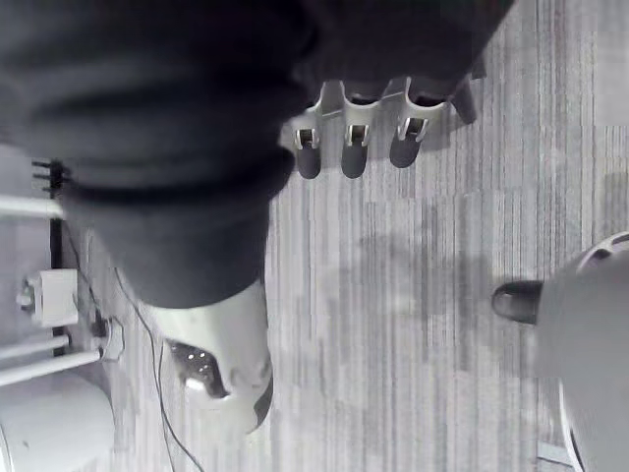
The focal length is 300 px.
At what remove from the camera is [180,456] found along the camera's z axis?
1028mm

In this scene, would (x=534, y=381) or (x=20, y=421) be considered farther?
(x=20, y=421)

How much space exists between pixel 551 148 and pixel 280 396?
32.88 inches

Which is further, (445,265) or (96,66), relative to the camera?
(445,265)

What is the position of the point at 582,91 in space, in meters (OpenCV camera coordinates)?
(0.477, -0.268, 0.507)

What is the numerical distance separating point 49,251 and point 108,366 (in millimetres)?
837

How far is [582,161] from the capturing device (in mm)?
505

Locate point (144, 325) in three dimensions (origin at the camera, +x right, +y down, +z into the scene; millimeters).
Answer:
(-645, 315, 1177)

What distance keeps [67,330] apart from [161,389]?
33.65 inches

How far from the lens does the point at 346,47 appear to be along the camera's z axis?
89mm

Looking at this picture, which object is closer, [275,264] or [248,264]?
[248,264]

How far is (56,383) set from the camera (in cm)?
140.5

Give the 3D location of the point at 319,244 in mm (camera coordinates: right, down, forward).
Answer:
(33, -6, 775)

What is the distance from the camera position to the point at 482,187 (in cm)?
58.2

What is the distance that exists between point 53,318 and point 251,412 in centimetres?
190.0

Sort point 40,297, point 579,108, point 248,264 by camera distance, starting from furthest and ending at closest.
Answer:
point 40,297 → point 579,108 → point 248,264

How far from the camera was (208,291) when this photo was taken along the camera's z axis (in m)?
0.060

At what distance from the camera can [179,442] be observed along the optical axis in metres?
1.039

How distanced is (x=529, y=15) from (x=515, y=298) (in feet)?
1.740

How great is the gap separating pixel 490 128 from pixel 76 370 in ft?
6.448

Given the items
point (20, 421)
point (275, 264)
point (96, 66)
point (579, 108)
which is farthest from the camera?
point (20, 421)

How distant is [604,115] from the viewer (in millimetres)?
489

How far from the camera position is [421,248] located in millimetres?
640
